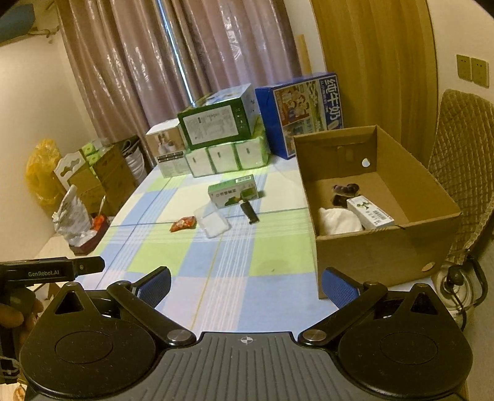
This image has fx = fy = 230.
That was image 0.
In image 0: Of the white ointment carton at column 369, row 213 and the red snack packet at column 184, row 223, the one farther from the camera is the red snack packet.
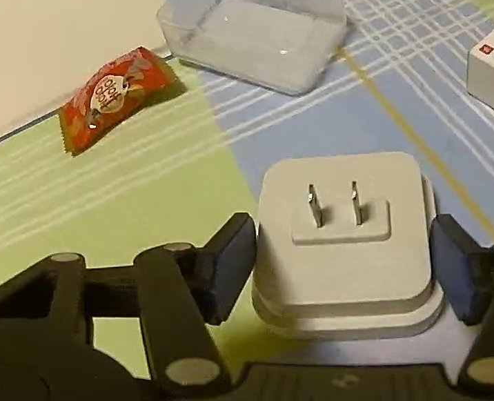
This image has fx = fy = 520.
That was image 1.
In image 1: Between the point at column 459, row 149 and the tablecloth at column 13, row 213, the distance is 21.7 centimeters.
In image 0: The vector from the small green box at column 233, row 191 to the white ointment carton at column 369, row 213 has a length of 31.9 centimeters.
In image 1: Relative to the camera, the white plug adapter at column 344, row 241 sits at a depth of 15.3 centimeters.
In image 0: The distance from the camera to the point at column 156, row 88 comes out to 150.8 centimeters.
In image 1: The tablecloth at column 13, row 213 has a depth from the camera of 25.0 centimeters.
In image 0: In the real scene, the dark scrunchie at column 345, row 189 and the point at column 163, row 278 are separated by 43.4 centimeters, point to point.
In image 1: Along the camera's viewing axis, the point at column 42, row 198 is 24.9 centimeters out.
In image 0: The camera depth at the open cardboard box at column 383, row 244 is 24.4 centimeters.
